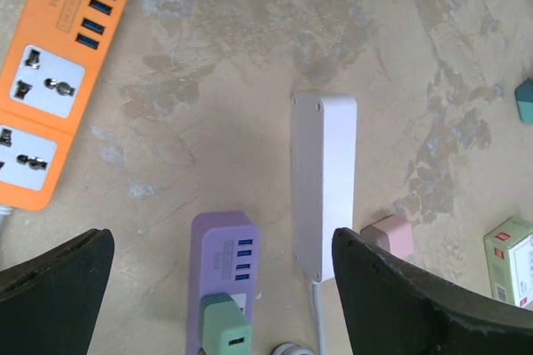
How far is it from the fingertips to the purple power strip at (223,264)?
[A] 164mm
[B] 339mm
[A]
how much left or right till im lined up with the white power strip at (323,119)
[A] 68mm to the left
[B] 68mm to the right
[B]
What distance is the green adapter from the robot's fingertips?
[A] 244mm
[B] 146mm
[B]
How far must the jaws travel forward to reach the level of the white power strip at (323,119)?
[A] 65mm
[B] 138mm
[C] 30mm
[B]
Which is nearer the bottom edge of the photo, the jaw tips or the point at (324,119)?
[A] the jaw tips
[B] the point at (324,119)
[A]
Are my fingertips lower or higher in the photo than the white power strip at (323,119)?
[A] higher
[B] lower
[B]
